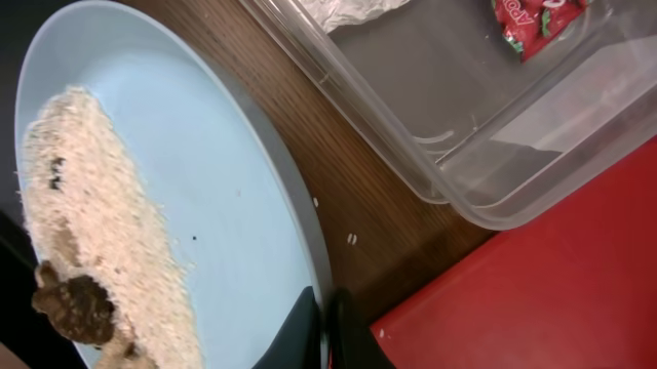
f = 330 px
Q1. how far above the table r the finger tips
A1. About 0.14 m

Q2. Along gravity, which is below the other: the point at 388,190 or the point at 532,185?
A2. The point at 388,190

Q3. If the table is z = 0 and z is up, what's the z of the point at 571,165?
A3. About 0.11 m

